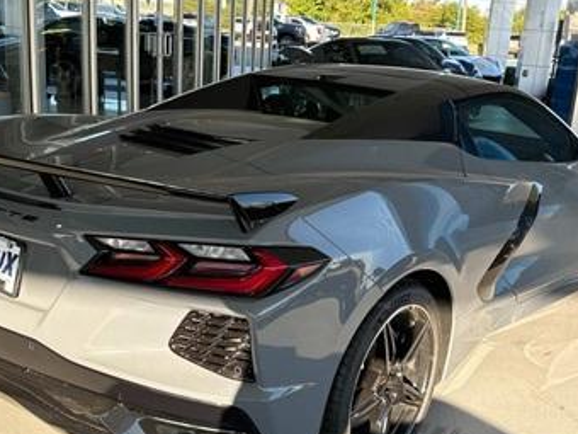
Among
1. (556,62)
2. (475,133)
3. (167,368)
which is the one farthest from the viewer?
(556,62)

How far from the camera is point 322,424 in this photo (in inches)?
88.2

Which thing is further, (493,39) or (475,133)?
(493,39)

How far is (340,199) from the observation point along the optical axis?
2256 mm

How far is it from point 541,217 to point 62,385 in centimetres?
215

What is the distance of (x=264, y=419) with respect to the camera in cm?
201

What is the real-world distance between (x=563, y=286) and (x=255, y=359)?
2316 mm

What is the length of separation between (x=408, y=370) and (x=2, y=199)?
4.67 feet

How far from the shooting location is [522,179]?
321cm

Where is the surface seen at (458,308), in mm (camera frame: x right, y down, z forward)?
(597, 325, 2797)

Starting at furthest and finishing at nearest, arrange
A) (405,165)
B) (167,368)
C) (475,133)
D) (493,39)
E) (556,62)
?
(493,39)
(556,62)
(475,133)
(405,165)
(167,368)

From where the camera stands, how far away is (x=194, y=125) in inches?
122

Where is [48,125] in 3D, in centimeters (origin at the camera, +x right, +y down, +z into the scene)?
(-94, -36, 311)

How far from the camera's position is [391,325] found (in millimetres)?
2547

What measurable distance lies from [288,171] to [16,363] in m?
0.98

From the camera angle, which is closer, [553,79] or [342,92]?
[342,92]

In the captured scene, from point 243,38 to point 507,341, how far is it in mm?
13524

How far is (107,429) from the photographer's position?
2013mm

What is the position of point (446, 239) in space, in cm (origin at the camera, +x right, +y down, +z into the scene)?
(52, 7, 263)

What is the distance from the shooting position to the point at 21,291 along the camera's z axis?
6.86ft

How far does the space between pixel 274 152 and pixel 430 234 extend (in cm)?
59

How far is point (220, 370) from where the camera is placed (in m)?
1.94

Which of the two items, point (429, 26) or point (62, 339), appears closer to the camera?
point (62, 339)
